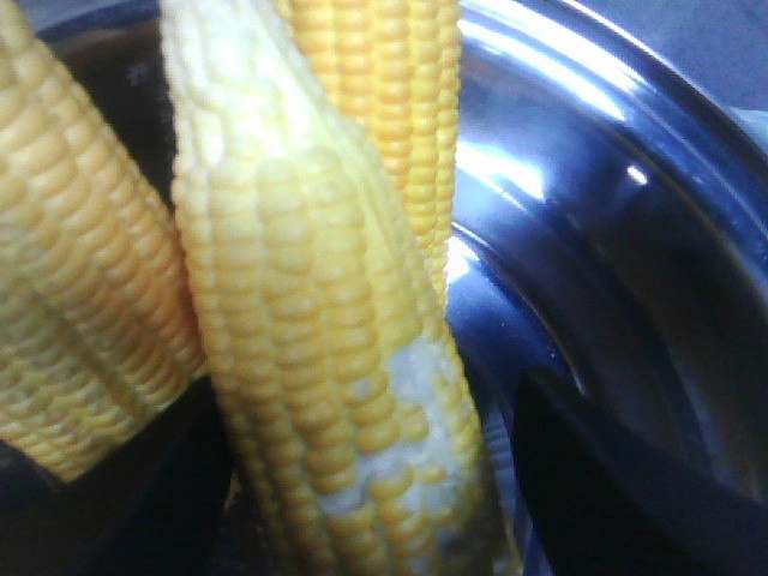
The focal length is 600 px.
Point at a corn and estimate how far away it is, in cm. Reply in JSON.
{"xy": [342, 393], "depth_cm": 9.1}
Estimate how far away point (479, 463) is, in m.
0.100
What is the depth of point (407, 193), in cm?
13.2
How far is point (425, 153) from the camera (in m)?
0.129
